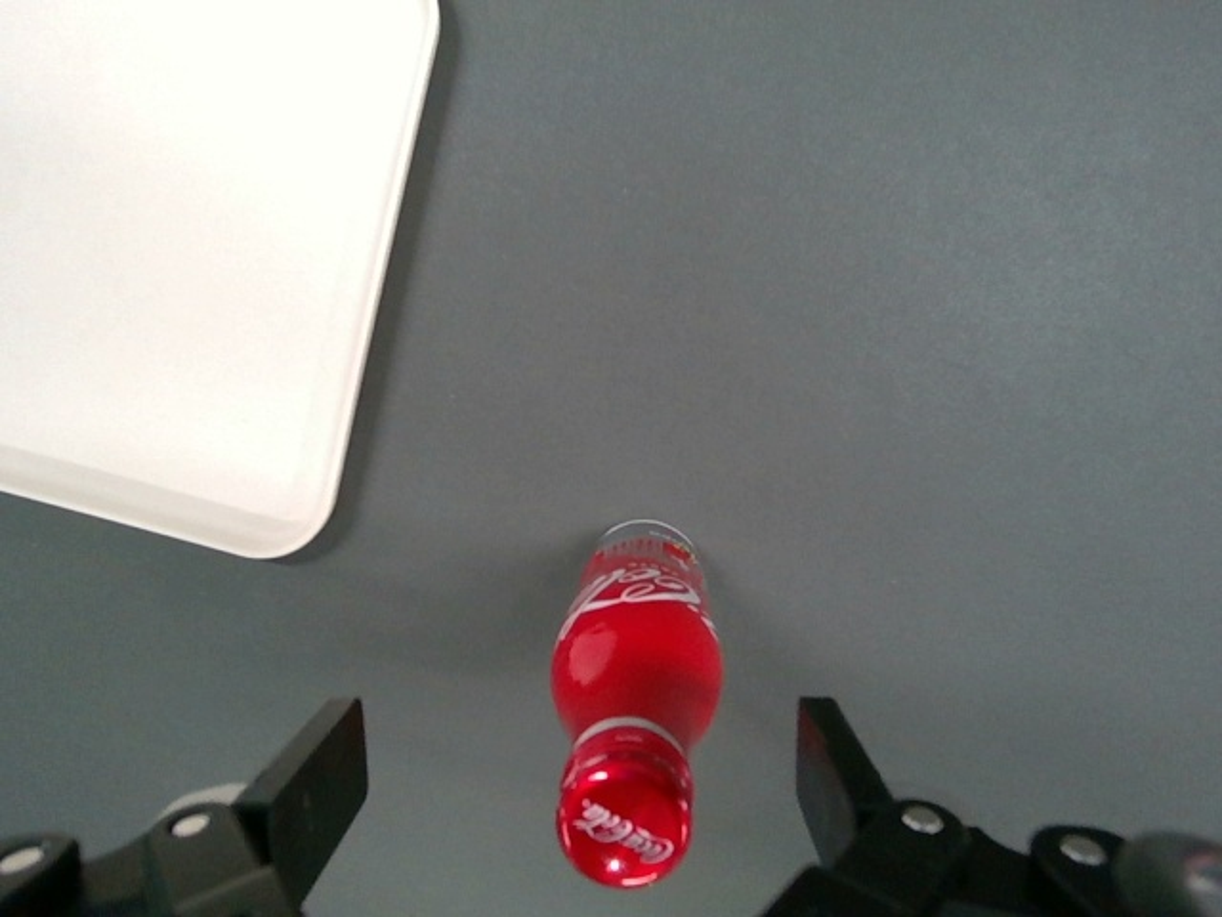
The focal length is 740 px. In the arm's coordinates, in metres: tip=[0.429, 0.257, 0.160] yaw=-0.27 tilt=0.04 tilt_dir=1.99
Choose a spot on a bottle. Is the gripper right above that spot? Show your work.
Bottle: at (638, 654)
Where the gripper would land: (593, 620)
Offset right in the picture ~ 0.014 m
Offset up in the picture ~ -0.005 m
Picture right, in the arm's axes = (cos(yaw), sin(yaw)) = (cos(-0.27), sin(-0.27)) = (0.964, -0.267)
Picture up, in the arm's axes = (-sin(yaw), cos(yaw)) = (0.267, 0.964)
Move = offset right * picture right + offset up * picture up = 0.014 * (0.964, -0.267) + (-0.005) * (0.267, 0.964) = (0.012, -0.009) m
Goal = tip + move = (0.429, 0.257) + (0.012, -0.009) = (0.441, 0.248) m
Distance to move = sqrt(0.012**2 + (-0.009)**2) = 0.015 m
Lined up (within 0.02 m)? 0.015 < 0.02, so yes
